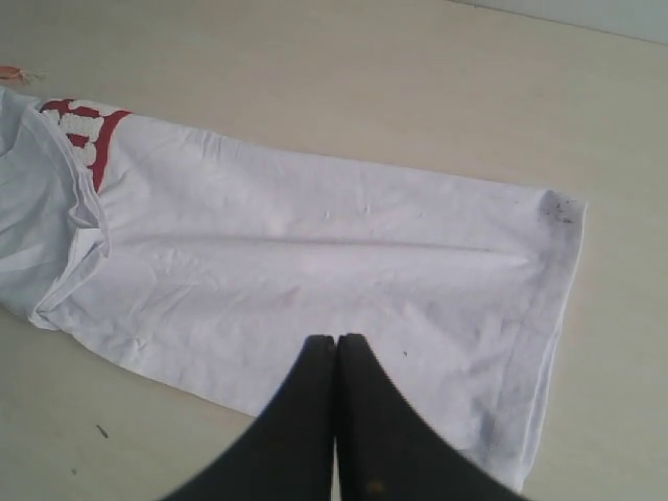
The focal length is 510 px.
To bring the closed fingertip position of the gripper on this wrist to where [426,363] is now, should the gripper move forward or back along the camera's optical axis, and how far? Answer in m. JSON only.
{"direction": "forward", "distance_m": 0.252}

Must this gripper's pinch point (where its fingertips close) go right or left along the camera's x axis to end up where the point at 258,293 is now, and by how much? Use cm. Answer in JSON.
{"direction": "left", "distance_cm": 6.0}

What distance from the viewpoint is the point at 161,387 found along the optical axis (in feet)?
1.29

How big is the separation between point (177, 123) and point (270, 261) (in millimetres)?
177

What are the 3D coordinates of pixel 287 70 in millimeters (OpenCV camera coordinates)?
(-44, -156, 505)

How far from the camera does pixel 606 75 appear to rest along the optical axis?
0.45 metres

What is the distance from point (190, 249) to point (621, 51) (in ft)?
1.35

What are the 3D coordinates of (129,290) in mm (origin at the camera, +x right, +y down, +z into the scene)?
(-166, 50, 425)

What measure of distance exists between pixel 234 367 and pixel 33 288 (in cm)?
18.2

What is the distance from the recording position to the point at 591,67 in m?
0.46

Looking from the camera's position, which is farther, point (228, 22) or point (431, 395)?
point (228, 22)

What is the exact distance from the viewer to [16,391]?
1.348 feet

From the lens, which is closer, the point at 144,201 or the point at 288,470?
the point at 288,470

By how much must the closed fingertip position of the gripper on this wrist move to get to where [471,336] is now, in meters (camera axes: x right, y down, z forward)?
(0.099, 0.044, 0.255)

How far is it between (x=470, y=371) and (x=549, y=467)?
2.94 inches

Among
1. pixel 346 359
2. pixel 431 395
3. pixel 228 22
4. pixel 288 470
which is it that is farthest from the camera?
pixel 228 22

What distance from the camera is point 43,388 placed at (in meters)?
0.41

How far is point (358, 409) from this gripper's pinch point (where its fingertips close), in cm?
3.7

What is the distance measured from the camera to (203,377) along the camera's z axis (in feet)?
1.28

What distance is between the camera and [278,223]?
434 millimetres

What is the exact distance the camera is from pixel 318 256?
41.5 centimetres

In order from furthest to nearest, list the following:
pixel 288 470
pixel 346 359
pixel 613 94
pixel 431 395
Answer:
pixel 613 94
pixel 431 395
pixel 346 359
pixel 288 470

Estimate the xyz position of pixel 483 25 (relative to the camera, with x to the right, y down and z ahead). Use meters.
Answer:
(0.144, -0.195, 0.493)

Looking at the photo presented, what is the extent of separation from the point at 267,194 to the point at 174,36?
8.93 inches

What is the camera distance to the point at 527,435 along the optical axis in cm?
34.4

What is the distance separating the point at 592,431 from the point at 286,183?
294mm

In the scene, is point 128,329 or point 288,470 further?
point 128,329
